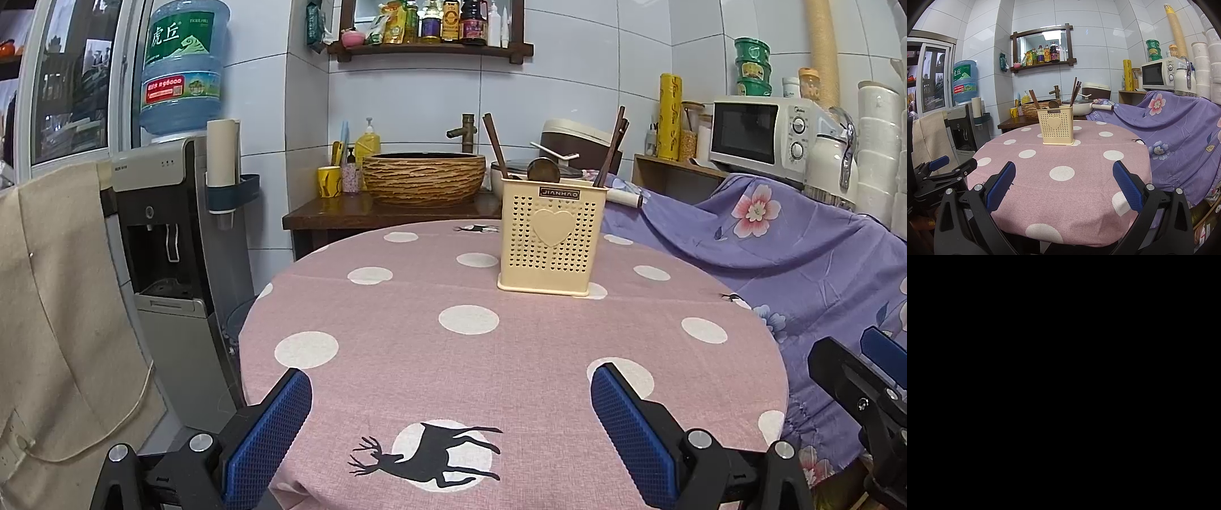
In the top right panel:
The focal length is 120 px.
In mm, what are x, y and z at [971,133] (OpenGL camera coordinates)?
(-776, -60, -801)

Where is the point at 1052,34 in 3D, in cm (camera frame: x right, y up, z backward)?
(-13.7, 111.8, -116.3)

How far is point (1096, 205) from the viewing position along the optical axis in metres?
0.198

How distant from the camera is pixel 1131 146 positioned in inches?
16.32

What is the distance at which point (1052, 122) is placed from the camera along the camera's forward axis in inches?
18.84

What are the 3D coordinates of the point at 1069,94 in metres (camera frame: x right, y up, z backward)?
(0.065, 0.372, -1.356)

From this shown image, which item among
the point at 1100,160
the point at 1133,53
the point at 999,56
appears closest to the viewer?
the point at 1100,160

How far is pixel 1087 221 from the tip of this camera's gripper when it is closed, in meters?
0.146

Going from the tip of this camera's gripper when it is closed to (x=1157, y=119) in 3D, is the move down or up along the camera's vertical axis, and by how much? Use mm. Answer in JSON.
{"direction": "up", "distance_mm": 80}

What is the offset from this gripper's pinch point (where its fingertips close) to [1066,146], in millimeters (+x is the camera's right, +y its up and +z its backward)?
(12, -44, -353)

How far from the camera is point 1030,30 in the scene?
1084 millimetres

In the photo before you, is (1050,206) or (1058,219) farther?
(1050,206)

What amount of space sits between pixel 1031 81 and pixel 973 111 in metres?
0.755

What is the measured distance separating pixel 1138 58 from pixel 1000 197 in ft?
4.938

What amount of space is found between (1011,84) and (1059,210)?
55.99 inches

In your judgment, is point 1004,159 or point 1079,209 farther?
point 1004,159

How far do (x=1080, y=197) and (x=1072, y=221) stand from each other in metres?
0.065

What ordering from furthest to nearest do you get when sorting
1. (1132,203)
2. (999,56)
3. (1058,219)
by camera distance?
(999,56), (1058,219), (1132,203)

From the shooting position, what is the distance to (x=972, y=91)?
2.744 feet

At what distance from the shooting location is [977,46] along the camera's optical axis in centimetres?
81.4

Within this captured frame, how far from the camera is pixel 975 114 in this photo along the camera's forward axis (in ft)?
2.620

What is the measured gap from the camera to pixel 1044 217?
0.593 feet

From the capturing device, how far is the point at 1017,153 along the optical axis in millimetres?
448

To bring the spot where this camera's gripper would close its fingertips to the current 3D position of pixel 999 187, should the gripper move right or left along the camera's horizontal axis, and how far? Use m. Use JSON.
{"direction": "left", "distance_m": 0.049}

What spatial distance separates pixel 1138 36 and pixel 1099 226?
153.7cm

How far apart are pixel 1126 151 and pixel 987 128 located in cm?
118.4

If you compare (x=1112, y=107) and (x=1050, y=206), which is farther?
(x=1112, y=107)
